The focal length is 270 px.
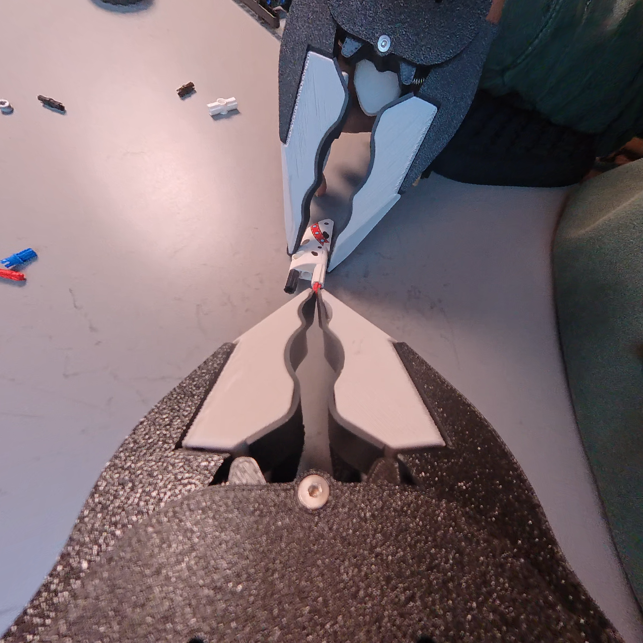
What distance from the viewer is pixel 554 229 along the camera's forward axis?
0.782 feet

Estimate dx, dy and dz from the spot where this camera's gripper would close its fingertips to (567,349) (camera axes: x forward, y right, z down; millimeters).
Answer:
(36, 172, 34)

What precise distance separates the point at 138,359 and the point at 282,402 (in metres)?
0.120

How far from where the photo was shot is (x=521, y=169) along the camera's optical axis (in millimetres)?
238

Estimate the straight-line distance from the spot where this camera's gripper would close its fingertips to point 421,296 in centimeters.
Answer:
8.3

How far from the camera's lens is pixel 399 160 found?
0.468 ft

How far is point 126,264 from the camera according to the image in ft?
0.557

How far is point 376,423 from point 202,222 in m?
0.180

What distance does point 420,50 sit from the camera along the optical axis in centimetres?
11.9

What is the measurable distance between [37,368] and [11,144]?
166mm

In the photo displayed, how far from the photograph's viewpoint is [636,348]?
152mm

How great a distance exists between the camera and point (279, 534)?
0.152 ft

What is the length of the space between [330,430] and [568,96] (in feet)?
1.110

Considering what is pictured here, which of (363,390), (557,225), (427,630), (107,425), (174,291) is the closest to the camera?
(427,630)

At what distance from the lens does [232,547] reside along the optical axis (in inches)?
1.77

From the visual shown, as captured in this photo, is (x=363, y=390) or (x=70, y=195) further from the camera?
(x=70, y=195)

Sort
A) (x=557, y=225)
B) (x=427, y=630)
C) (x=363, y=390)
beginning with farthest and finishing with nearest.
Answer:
(x=557, y=225) → (x=363, y=390) → (x=427, y=630)

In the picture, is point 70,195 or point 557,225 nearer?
point 70,195

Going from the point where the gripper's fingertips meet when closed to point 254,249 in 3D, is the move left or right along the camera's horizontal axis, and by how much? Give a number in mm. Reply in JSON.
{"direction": "left", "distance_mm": 46}

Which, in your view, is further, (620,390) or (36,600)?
(620,390)

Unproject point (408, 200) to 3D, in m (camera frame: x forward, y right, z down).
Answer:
(0.225, 0.072, -0.100)

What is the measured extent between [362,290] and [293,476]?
122 mm

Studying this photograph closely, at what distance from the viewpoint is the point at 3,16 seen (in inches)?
8.91

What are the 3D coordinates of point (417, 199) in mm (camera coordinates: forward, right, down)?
(227, 81, -102)

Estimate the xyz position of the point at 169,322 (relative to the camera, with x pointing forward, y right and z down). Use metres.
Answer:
(0.162, -0.091, 0.001)

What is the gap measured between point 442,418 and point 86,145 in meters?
0.282

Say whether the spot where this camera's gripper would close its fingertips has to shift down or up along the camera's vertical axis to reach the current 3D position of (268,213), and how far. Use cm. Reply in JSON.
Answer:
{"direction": "up", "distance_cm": 6.6}
